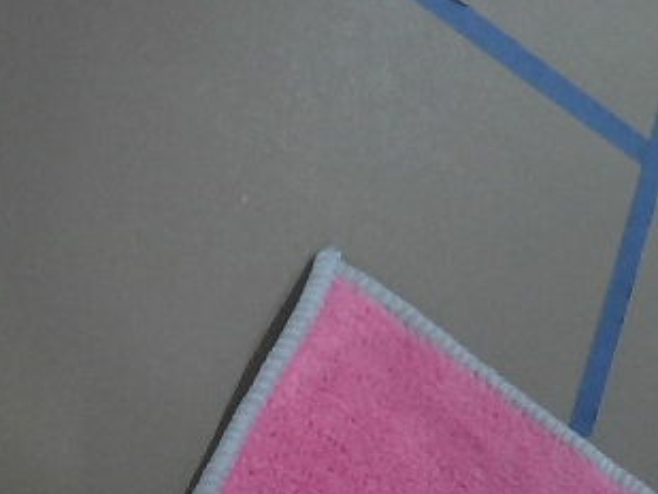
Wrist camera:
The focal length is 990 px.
For this image, determine the depth of point (314, 386). (in m) Roughly is fine. Number only.
Answer: 0.27
What is the range offset of point (495, 20) behind point (243, 292) in m? Roughly is fine. Number only.
Answer: 0.06
Please report the distance between the lens and point (22, 299). (in m) Roughly is fine. Number only.
Answer: 0.24
